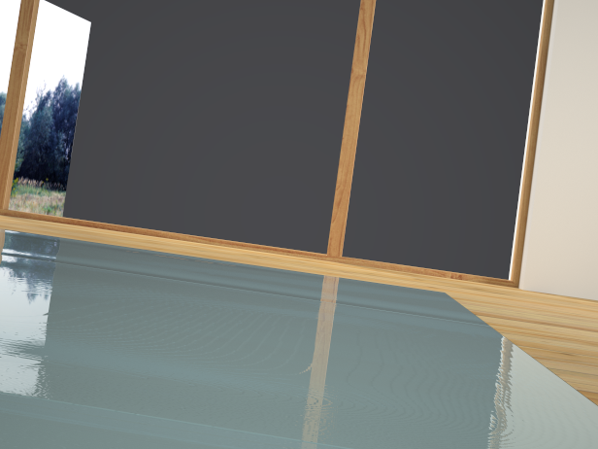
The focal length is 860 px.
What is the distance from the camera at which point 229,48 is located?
184 inches

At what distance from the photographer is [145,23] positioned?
4.69m

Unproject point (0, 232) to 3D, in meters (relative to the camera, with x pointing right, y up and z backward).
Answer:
(-1.12, -0.03, -3.21)

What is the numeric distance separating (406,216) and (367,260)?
0.32 meters

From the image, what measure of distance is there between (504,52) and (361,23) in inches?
30.5

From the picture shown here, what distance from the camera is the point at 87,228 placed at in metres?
4.49

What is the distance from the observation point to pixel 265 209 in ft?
15.3

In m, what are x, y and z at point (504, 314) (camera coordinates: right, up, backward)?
(0.63, -0.27, -2.68)

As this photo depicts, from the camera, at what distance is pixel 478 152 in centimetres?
458

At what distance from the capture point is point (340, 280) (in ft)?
10.5

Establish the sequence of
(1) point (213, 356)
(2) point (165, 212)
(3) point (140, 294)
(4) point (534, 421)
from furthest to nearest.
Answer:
(2) point (165, 212) → (3) point (140, 294) → (1) point (213, 356) → (4) point (534, 421)

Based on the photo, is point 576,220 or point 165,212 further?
point 165,212

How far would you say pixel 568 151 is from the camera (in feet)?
14.4

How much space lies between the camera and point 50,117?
186 inches

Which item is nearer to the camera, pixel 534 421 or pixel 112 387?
pixel 112 387

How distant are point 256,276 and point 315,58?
212cm

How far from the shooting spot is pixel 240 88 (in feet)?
15.3

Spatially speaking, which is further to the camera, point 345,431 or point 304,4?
point 304,4

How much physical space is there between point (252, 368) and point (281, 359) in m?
0.12

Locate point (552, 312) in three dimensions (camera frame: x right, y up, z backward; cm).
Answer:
(89, -31, -307)

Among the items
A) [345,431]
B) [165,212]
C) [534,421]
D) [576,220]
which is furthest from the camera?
[165,212]

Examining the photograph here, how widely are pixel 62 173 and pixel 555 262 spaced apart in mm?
2668

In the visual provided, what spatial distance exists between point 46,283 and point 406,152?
10.0 ft
